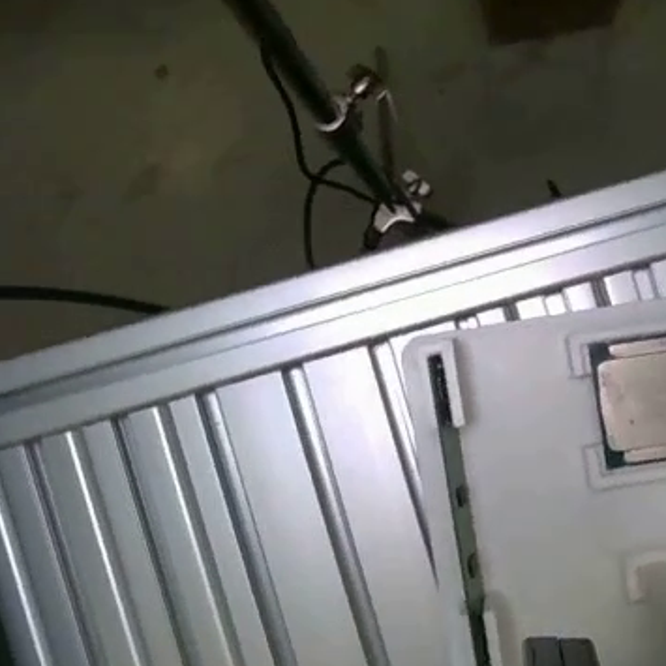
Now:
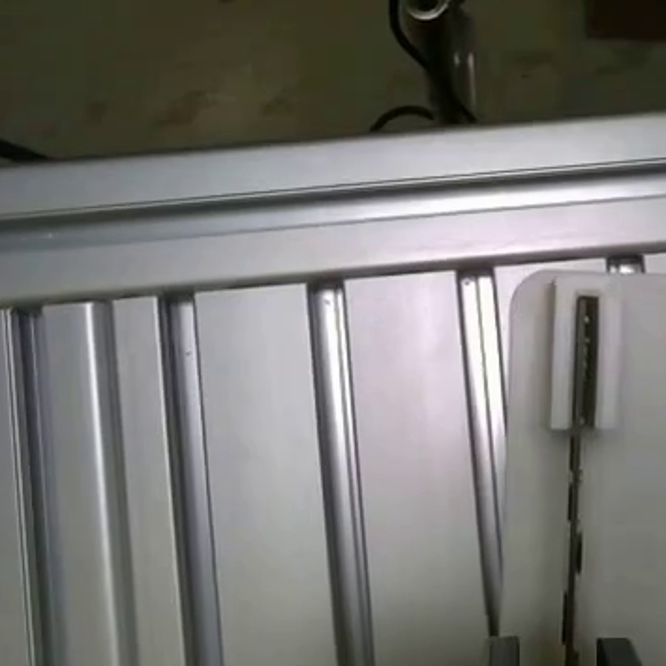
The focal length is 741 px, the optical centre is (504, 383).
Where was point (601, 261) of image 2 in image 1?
[451, 324]
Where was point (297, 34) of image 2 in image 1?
[231, 95]
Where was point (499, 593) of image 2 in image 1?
[429, 529]
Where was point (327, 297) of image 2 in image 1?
[295, 374]
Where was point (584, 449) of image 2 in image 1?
[461, 436]
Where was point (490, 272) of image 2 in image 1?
[388, 342]
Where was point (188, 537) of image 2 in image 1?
[242, 533]
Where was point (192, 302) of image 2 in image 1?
[214, 393]
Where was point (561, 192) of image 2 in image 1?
[420, 285]
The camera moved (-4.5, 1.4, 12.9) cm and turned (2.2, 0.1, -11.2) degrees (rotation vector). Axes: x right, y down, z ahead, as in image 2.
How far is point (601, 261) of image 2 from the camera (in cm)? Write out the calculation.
Match in image 1: (451, 324)
Lens distortion: small
Corrected for the turn = (451, 324) rotated by (-2.2, -0.1, 11.2) degrees = (460, 343)
Shift in x = 460 - 601 = -141 px
Pixels from centre = 460 - 504 = -44 px
Depth = (focal length * move right - pixels from centre * move ahead) / shift = (741 * (-4.5) - (-44) * 12.9) / (-141) = (-3334.5 - (-567.6)) / (-141) = -2766.9 / (-141) = 19.6 cm
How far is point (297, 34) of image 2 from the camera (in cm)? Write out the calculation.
Match in image 1: (231, 95)
Lens distortion: small
Corrected for the turn = (231, 95) rotated by (-2.2, -0.1, 11.2) degrees = (291, 80)
Shift in y = 80 - 34 = 46 px
Pixels from centre = 80 - 383 = -303 px
Depth = (focal length * move down - pixels from centre * move ahead) / shift = (741 * 1.4 - (-303) * 12.9) / 46 = (1037.4 - (-3908.7)) / 46 = 4946.1 / 46 = 107.5 cm
